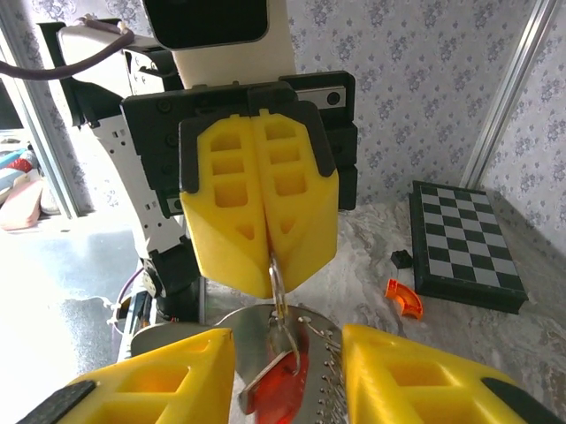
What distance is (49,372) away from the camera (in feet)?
1.633

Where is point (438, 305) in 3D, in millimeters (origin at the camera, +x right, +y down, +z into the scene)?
(279, 168, 622)

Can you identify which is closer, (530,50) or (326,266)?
(326,266)

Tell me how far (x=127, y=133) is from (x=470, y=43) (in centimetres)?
72.2

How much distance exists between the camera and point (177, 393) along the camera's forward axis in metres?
0.061

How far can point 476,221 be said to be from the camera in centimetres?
76.6

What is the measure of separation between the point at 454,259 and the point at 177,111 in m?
0.652

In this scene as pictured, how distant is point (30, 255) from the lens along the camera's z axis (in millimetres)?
685

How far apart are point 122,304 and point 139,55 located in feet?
1.518

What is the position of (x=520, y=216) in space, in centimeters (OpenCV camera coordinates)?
(57.0, 1.1, 82.6)

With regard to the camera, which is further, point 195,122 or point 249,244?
point 195,122

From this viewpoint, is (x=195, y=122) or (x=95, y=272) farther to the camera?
(x=95, y=272)

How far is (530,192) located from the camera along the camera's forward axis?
0.795 metres

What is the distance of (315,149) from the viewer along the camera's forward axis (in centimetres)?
11.8

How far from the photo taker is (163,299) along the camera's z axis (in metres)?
0.530

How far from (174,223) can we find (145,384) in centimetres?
44.5

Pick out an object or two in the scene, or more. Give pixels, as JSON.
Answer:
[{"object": "keyring", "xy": [279, 395]}]

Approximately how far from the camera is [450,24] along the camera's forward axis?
2.327ft
